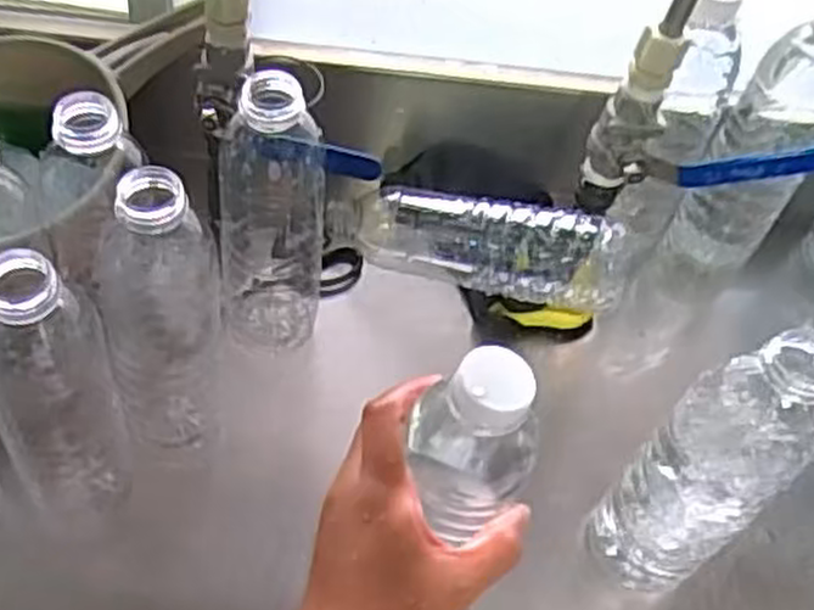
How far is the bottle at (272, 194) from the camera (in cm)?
54.7
